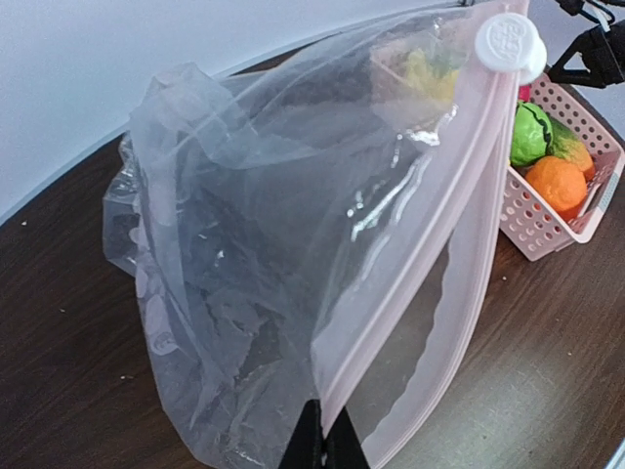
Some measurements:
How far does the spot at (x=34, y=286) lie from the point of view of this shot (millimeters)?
That's 285mm.

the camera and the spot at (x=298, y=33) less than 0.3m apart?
No.

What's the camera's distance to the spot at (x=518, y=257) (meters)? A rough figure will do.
It's roughly 0.32m from the lens.

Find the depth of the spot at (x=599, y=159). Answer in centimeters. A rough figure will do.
Roughly 32cm.

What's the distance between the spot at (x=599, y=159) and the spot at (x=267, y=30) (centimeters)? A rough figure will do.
That's roughly 50cm.

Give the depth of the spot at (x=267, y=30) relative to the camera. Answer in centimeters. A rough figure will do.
41cm from the camera.

